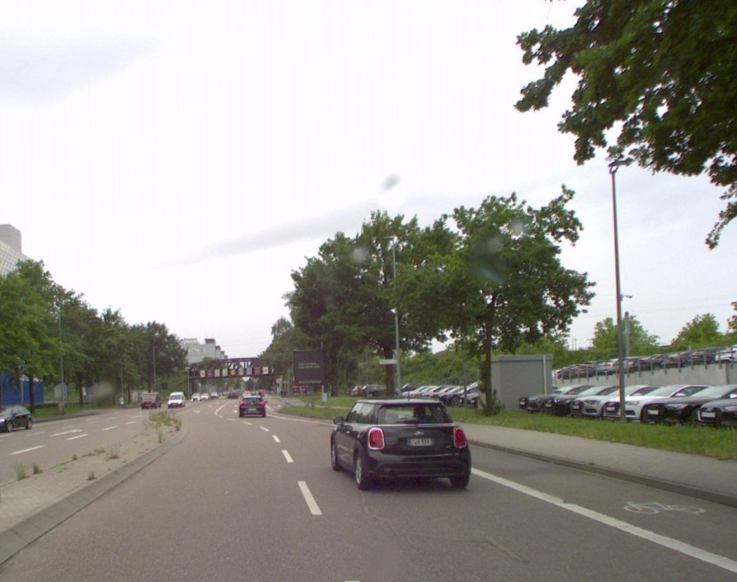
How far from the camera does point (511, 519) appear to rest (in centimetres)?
773

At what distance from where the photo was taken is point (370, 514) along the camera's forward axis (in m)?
7.83

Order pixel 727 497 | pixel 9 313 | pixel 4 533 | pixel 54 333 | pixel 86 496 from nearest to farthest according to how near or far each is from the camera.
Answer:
pixel 4 533 → pixel 86 496 → pixel 727 497 → pixel 9 313 → pixel 54 333

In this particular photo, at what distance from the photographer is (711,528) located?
743cm

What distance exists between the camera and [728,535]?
23.2 feet

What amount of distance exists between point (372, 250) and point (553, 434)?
3114 centimetres

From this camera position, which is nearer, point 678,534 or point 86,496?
point 678,534

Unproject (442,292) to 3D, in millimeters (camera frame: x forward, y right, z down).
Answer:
(26848, 2588, 175)

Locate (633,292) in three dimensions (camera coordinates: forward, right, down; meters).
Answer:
(22.92, 8.05, 0.23)

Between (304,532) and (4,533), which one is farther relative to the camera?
(304,532)

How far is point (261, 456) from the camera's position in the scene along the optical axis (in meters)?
15.0

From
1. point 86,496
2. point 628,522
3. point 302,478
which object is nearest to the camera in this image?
point 628,522

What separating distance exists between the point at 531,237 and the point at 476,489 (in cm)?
2048

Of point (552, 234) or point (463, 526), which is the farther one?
point (552, 234)

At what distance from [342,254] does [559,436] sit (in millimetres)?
29762

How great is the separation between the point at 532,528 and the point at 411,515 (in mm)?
1400

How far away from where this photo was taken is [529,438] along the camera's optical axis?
1786cm

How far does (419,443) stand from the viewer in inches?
372

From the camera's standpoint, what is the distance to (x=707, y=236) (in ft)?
47.0

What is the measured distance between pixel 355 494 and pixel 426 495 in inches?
39.4

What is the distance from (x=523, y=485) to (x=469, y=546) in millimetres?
4377

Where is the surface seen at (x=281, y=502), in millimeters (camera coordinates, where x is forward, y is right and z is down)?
(8623, -1204, 2807)

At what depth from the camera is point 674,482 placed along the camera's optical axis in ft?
33.5
